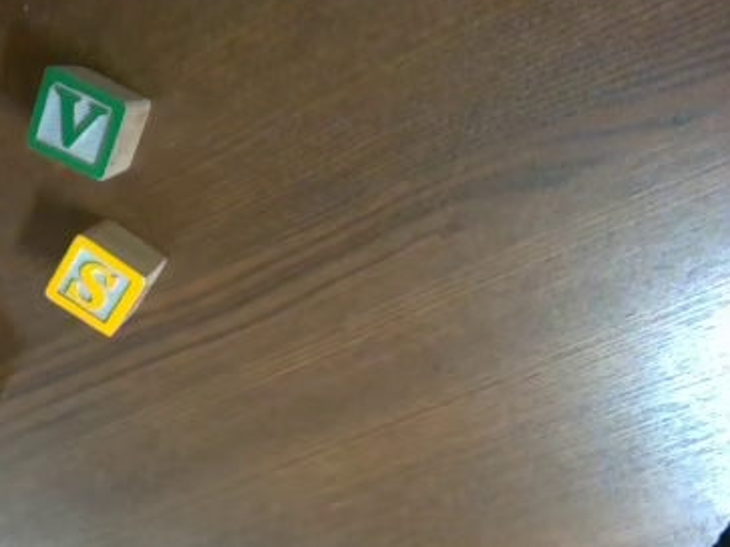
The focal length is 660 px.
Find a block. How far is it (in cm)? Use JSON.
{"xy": [91, 115], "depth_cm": 22.7}
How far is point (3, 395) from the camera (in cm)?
30.7
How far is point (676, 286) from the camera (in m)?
0.274
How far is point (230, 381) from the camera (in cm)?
29.9
